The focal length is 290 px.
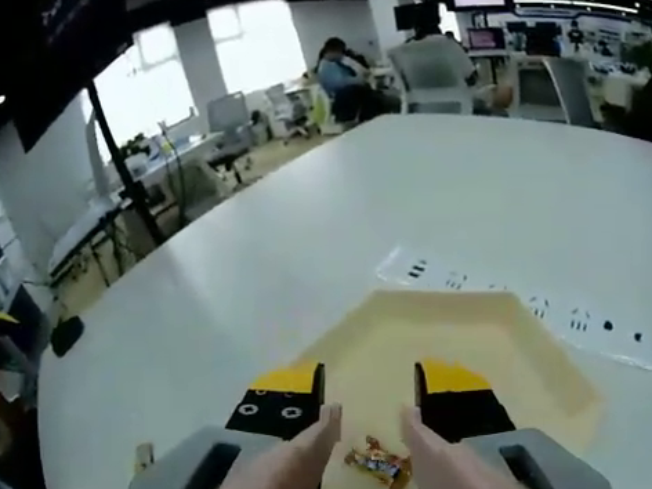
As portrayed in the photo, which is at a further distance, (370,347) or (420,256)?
(420,256)

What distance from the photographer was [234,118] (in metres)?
2.50

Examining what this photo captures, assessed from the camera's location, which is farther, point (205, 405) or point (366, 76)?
point (366, 76)

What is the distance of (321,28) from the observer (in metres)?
4.56

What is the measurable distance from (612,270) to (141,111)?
484.0cm

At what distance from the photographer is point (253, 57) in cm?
412.4

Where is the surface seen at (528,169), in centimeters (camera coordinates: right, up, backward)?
(32.3, 12.0, -37.7)

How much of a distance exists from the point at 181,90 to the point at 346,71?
298.0 cm

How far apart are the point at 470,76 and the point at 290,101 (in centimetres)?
316.0

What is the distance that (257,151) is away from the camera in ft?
14.01

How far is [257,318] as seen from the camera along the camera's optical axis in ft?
1.00

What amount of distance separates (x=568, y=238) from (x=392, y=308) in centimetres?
21.7

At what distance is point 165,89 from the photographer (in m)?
3.48

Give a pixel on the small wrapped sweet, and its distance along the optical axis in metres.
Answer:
(380, 463), 0.145 metres

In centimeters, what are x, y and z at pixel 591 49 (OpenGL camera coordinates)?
(449.4, 344.0, -256.8)

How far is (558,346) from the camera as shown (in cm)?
13.9

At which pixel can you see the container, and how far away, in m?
(532, 355), 0.158 m

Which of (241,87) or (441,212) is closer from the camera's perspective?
(441,212)

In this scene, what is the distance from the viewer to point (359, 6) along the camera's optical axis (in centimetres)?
476.3
